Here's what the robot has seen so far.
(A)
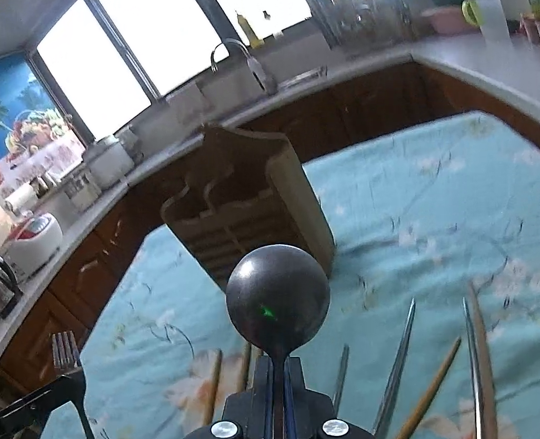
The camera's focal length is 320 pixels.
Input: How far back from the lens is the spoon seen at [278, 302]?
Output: Around 9.9 cm
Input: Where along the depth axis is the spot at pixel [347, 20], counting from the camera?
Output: Around 128.7 cm
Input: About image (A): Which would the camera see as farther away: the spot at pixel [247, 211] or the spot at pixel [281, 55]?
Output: The spot at pixel [281, 55]
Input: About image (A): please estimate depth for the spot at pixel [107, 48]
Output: Around 184.1 cm
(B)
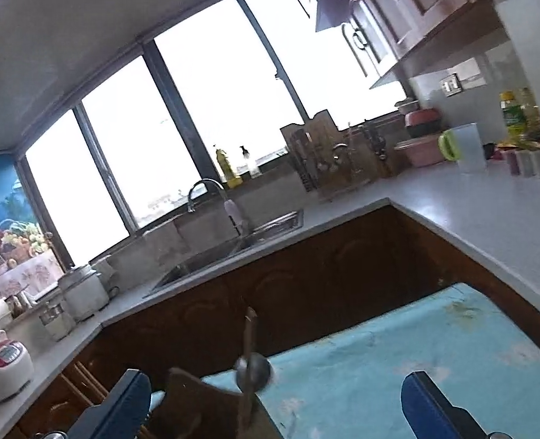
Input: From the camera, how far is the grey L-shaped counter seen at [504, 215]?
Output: Around 54.8 cm
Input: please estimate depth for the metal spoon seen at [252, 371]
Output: Around 25.1 cm
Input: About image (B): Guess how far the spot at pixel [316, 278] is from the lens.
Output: Around 123.2 cm
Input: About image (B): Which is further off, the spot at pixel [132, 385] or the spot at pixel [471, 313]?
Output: The spot at pixel [471, 313]
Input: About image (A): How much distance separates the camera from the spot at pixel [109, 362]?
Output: Around 40.3 cm
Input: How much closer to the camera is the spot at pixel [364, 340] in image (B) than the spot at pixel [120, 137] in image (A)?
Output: 147.8 cm
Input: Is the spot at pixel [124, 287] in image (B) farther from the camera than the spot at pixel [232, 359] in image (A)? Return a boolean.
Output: True
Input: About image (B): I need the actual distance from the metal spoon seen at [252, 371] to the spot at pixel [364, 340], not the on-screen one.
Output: Around 28.7 cm
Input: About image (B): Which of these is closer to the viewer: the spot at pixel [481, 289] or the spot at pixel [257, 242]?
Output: The spot at pixel [481, 289]
